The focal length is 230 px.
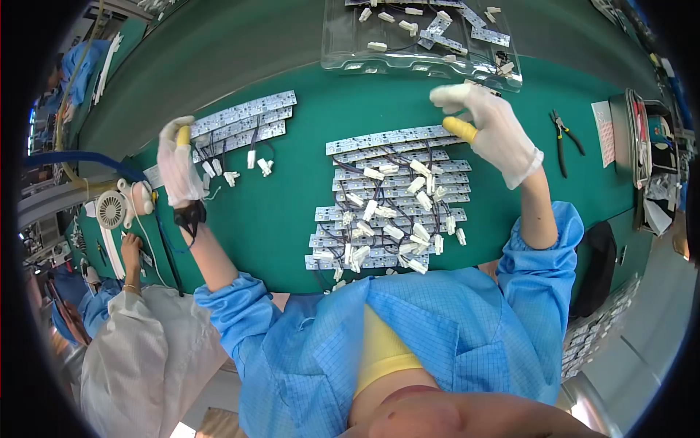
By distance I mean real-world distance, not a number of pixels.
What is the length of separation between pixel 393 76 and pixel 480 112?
158mm

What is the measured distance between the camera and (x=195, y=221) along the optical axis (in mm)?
241

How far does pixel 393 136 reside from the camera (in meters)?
0.290

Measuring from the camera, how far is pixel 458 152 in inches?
11.71

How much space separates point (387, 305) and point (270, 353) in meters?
0.169

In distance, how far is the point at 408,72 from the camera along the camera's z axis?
10.99 inches

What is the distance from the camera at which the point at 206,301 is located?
28.2 cm

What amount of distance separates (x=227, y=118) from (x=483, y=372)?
41.6 cm

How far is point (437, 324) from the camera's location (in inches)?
7.61

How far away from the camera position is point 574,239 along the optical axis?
0.770 feet

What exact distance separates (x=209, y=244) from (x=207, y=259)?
0.025 m

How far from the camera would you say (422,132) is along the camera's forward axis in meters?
0.287

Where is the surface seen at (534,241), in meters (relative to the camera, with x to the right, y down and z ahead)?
(0.259, 0.044, 0.261)

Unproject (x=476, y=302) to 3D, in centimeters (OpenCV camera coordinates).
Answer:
(13.7, 10.8, 22.7)

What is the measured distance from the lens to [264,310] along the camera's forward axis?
29.8 centimetres

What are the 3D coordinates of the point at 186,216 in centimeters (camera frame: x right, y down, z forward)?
(-22.8, 0.5, 22.7)
